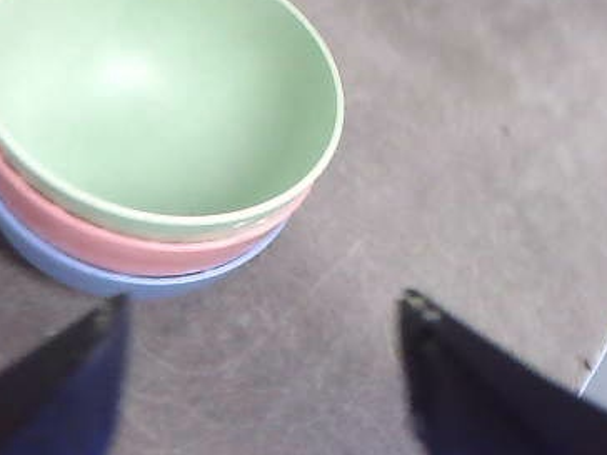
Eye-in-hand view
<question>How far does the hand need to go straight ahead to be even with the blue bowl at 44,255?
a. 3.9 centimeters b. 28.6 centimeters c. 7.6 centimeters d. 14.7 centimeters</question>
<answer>d</answer>
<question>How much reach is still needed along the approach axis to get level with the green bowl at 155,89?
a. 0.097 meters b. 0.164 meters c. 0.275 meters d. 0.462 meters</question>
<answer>c</answer>
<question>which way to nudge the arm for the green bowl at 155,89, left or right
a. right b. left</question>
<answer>b</answer>
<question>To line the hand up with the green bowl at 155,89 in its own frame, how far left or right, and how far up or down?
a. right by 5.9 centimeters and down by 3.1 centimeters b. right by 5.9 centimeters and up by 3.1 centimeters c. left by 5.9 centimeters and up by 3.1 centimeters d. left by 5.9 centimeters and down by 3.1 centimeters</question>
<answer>d</answer>
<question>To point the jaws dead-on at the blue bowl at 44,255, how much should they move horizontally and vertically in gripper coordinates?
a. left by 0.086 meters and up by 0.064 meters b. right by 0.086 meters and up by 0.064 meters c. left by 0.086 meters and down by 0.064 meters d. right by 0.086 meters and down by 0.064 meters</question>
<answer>c</answer>
